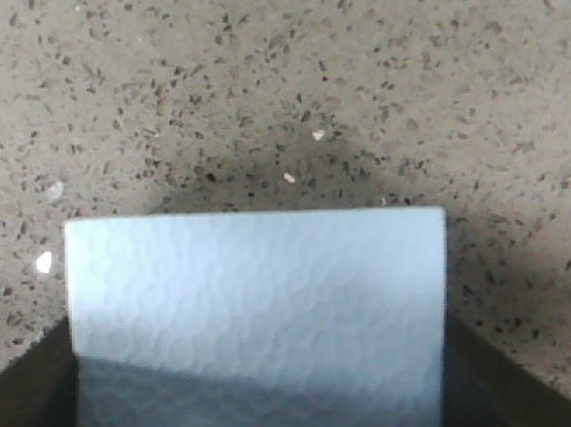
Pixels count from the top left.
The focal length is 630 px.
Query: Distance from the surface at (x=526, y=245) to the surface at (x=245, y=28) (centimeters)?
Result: 8.9 centimeters
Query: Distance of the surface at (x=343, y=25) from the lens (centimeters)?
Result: 16.1 centimeters
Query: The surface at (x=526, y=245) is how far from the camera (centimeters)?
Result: 16.1 centimeters
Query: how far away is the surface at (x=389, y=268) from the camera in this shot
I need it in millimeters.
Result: 98 millimeters
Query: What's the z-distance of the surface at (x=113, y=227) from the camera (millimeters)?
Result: 97 millimeters
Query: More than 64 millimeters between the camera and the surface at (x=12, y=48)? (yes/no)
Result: Yes
